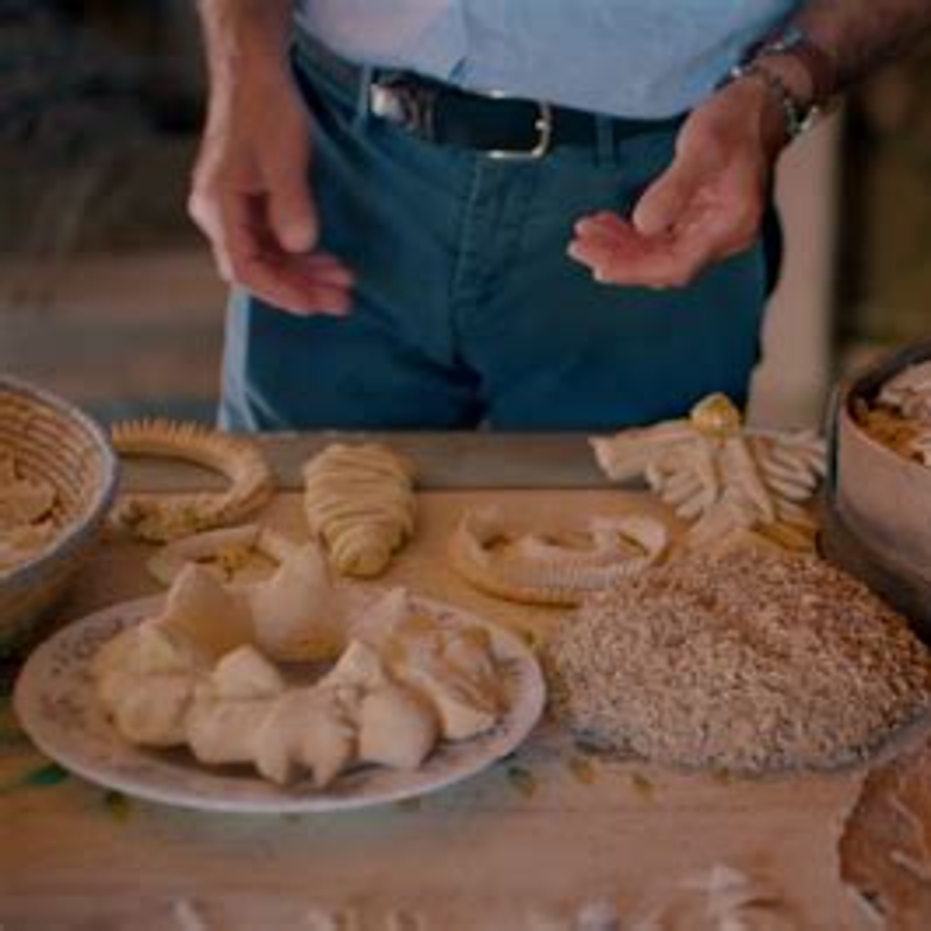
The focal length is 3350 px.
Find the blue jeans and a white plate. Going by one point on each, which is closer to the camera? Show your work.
Blue jeans: at (481, 295), depth ≈ 237.8 cm
White plate: at (201, 785), depth ≈ 175.5 cm
Comparison: 175.5 < 237.8
Closer: white plate
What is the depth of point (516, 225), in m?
2.363
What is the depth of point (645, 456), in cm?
218.7
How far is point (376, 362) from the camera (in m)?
2.394
